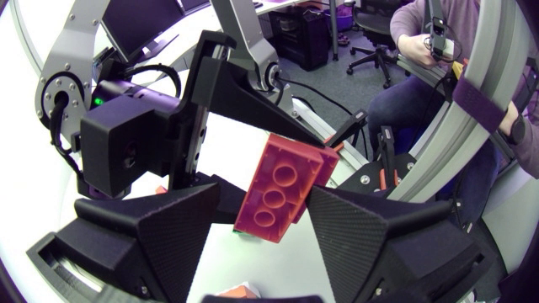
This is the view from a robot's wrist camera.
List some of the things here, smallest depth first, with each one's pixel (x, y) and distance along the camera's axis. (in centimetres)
- orange object: [240, 291], 18.0 cm
- orange object: [383, 185], 22.4 cm
- black computer monitor: [130, 25], 83.5 cm
- black office chair: [374, 17], 120.4 cm
- black computer tower: [301, 34], 146.4 cm

